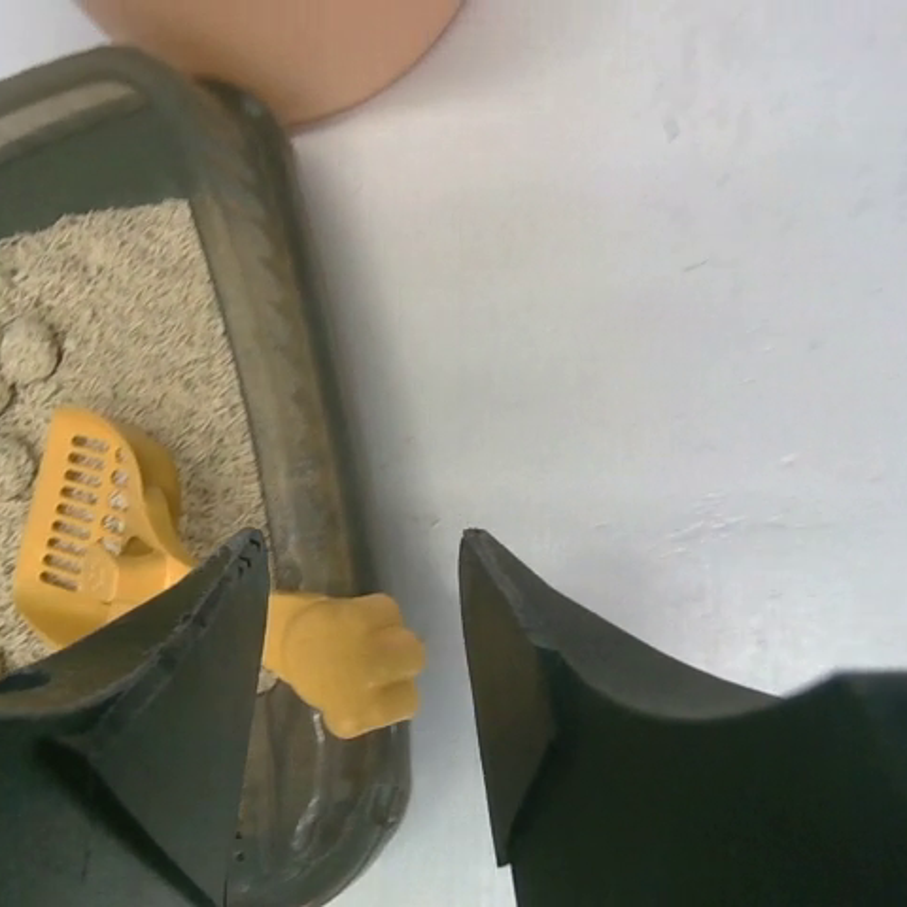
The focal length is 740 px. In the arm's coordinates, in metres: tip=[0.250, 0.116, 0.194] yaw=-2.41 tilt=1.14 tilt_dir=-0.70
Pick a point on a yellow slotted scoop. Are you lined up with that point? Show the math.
Yellow slotted scoop: pixel (85, 520)
Where the gripper would land if lowered vertically: (488, 594)
Offset right in the picture ≈ -0.188 m
Offset up in the picture ≈ 0.036 m
Picture right, in the arm's axes = (cos(yaw), sin(yaw)) = (cos(-2.41), sin(-2.41)) = (-0.744, -0.668)
Picture up, in the arm's axes = (-sin(yaw), cos(yaw)) = (0.668, -0.744)
Move = offset right × picture right + offset up × picture up = -0.188 × (-0.744, -0.668) + 0.036 × (0.668, -0.744) = (0.164, 0.099) m
New position = tip + move = (0.250, 0.116) + (0.164, 0.099) = (0.414, 0.215) m
Length of the move = √(0.164² + 0.099²) = 0.192 m
Lined up (within 0.02 m)? 0.192 ≥ 0.02, so no
